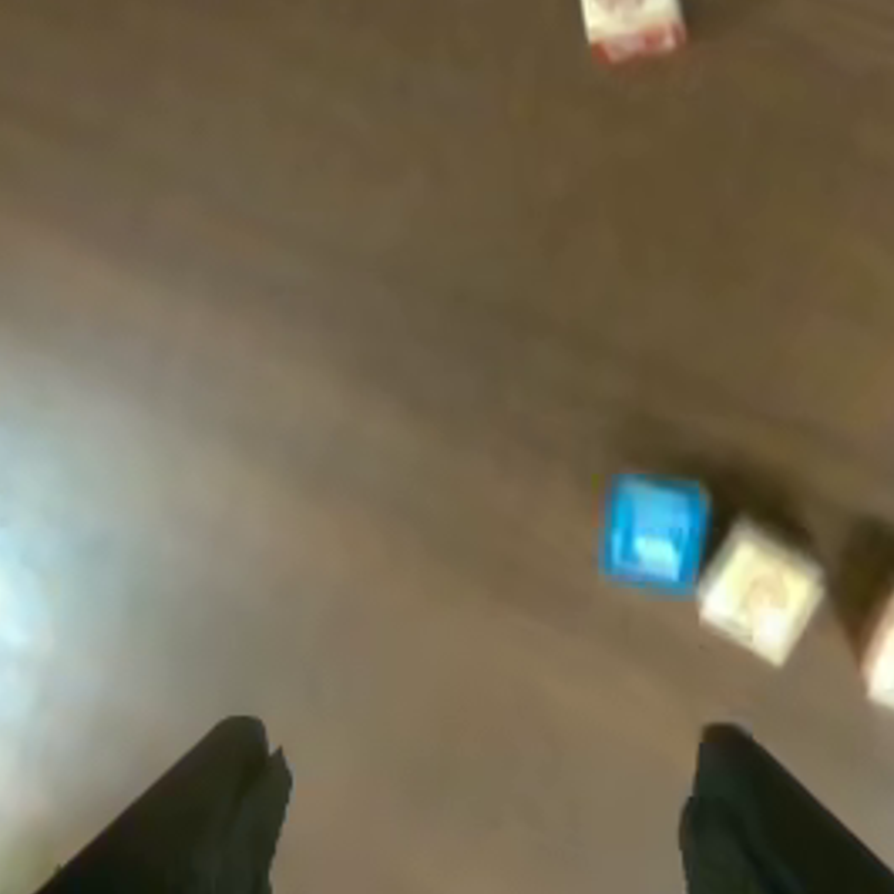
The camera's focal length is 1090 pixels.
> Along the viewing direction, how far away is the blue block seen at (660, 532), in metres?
approx. 0.345 m
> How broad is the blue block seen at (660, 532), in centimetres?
approx. 3.4 cm
